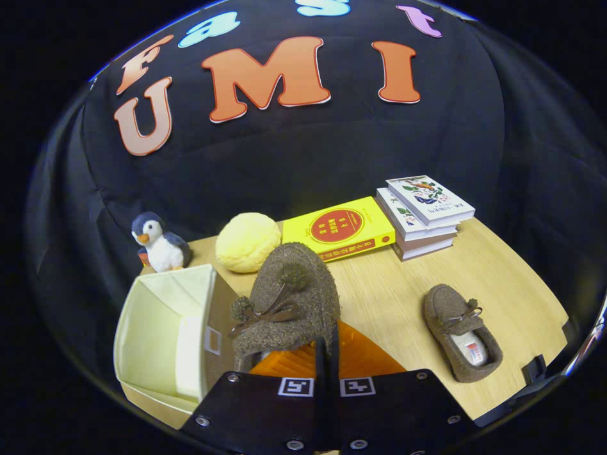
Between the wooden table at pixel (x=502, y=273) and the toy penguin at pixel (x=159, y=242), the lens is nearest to the wooden table.
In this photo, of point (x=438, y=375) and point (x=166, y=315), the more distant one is point (x=166, y=315).
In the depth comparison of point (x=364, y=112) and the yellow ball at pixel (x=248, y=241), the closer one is the yellow ball at pixel (x=248, y=241).
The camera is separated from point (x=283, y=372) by 2.8 inches.
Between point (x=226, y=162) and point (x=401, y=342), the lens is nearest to point (x=401, y=342).
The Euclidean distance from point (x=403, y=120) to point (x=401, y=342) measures 28.3 inches.
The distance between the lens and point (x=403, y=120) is 22.0 inches.
